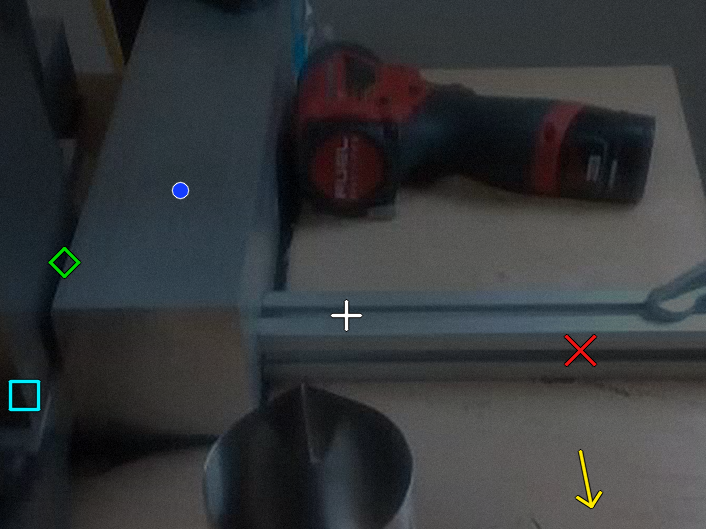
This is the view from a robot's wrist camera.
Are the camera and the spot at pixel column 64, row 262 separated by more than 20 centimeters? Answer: yes
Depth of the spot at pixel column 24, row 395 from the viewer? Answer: 49.0 centimeters
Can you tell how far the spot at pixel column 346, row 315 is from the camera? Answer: 57.3 centimeters
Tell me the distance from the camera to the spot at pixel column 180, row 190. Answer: 56.5 centimeters
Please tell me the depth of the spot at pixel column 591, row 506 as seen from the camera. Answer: 52.1 centimeters
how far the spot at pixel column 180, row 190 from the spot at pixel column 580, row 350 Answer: 19.0 centimeters
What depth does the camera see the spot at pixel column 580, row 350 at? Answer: 56.7 centimeters
